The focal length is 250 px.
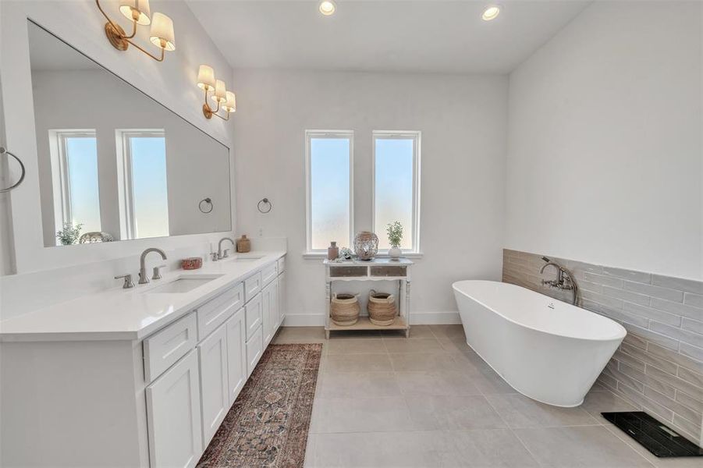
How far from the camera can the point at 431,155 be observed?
118 inches

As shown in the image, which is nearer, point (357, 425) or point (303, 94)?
point (357, 425)

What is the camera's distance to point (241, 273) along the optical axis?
1.73 meters

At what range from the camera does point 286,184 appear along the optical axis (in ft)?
9.61

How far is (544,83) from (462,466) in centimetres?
329

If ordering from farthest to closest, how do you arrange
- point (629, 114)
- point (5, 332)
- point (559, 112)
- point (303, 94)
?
point (303, 94), point (559, 112), point (629, 114), point (5, 332)

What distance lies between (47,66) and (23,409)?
1.35 meters

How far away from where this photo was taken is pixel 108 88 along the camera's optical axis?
133 centimetres

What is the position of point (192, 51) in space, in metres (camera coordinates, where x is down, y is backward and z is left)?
(-1.56, -2.09, 1.36)

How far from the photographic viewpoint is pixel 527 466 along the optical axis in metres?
1.31

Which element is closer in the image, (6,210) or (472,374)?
(6,210)

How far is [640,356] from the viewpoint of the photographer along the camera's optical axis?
1678mm

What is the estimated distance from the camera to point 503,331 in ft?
6.30

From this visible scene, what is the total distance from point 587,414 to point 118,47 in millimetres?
3675

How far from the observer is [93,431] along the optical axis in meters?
0.86

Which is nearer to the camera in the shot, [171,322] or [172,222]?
[171,322]

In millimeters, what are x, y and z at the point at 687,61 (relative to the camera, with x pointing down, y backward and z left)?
(-1030, -1464, -2004)

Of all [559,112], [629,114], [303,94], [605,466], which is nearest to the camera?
[605,466]

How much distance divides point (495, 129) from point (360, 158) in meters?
1.70

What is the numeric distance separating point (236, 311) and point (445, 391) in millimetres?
1657

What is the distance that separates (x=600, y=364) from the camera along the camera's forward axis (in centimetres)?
158

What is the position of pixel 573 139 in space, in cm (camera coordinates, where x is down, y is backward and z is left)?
(-84, -217, -197)

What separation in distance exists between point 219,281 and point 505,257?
3.12m
